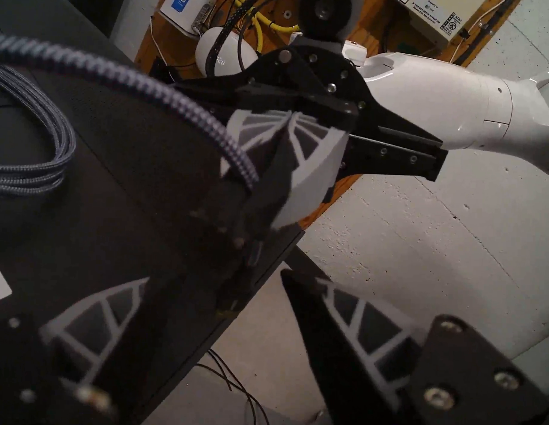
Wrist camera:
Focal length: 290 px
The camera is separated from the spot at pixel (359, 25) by 92.0 cm.
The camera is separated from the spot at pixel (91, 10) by 117.5 cm.
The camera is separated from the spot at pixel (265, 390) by 93.4 cm.
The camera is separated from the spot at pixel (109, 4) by 120.8 cm.
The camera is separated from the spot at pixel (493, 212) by 99.1 cm.
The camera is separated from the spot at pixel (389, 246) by 118.5 cm.
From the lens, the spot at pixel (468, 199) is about 101.0 cm away.
